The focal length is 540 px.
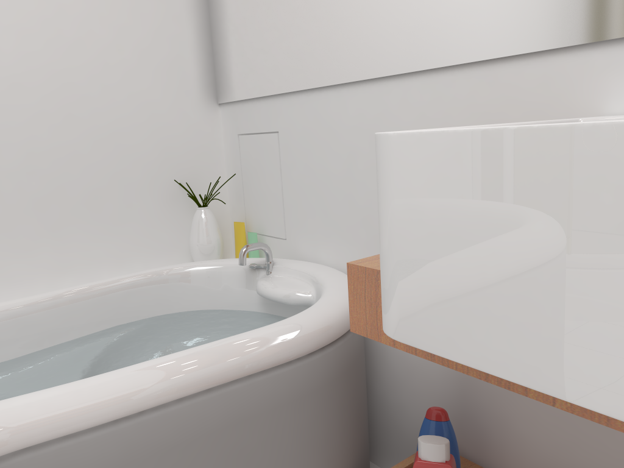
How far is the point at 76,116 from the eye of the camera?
159 cm

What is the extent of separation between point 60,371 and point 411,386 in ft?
2.73

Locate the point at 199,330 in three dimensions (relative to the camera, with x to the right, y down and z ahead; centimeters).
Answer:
(-30, 25, 143)

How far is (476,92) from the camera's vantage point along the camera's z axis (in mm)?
1069

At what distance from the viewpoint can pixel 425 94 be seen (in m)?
1.17

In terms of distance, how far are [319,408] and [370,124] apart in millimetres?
671

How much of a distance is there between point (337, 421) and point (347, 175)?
24.3 inches

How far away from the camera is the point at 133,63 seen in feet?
5.49

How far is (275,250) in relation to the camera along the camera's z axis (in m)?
1.75

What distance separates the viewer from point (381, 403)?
1.45m

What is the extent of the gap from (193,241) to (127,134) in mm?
391

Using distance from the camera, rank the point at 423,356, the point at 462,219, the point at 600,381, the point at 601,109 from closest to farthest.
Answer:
the point at 600,381 → the point at 462,219 → the point at 423,356 → the point at 601,109

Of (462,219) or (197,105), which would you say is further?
(197,105)

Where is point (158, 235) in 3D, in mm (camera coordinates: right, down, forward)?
(-508, 5, 1783)

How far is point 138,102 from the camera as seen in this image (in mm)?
1696

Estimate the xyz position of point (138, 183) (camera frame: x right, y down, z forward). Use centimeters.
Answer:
(-55, -16, 172)

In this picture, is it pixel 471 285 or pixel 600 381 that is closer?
pixel 600 381

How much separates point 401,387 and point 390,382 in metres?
0.04

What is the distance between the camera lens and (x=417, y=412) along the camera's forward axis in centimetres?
135

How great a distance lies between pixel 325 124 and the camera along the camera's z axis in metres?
1.45

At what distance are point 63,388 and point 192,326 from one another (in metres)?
0.63

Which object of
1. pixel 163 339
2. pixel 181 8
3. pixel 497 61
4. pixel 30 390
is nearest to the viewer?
pixel 497 61

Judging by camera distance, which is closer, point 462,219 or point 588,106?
point 462,219
